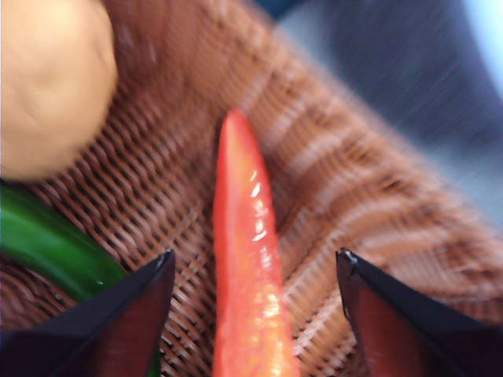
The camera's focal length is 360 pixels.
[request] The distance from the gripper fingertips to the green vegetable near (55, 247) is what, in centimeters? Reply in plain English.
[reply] The gap from the gripper tips to the green vegetable near (55, 247) is around 9.4 centimeters.
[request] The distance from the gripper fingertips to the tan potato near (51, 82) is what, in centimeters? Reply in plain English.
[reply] The gap from the gripper tips to the tan potato near (51, 82) is around 10.9 centimeters.
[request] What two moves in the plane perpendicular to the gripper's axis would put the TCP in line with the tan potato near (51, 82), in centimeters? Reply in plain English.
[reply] To line the gripper up with the tan potato near (51, 82) in its own frame, it should move 8.3 centimeters to the left and 6.1 centimeters up.
